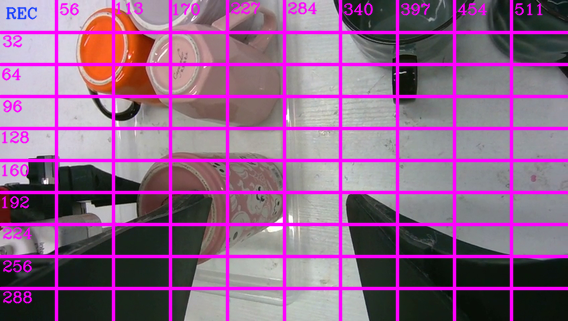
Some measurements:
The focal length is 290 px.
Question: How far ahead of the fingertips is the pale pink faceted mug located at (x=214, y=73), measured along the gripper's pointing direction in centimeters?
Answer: Roughly 10.4 centimetres ahead of the tips.

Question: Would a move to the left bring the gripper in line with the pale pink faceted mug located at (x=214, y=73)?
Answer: Yes.

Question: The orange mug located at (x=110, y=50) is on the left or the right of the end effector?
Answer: Should be left.

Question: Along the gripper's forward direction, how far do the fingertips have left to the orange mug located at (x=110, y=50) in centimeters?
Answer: Looks like 17.7 centimetres.

